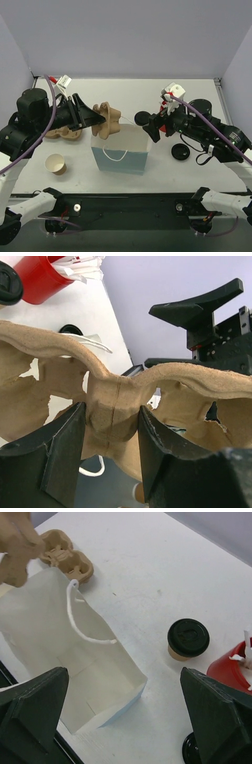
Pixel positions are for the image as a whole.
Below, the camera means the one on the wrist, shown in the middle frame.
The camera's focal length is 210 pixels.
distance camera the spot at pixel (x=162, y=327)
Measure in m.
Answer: The camera is 0.828 m from the spot at pixel (x=162, y=327).
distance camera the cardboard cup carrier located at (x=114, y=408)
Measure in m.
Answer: The camera is 0.135 m from the cardboard cup carrier located at (x=114, y=408).
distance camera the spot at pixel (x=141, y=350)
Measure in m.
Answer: The camera is 0.916 m from the spot at pixel (x=141, y=350).
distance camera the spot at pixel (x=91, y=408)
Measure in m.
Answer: The camera is 0.140 m from the spot at pixel (x=91, y=408).
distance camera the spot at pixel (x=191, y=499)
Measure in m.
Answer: The camera is 0.043 m from the spot at pixel (x=191, y=499).
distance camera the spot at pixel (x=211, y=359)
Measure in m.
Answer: The camera is 0.292 m from the spot at pixel (x=211, y=359).
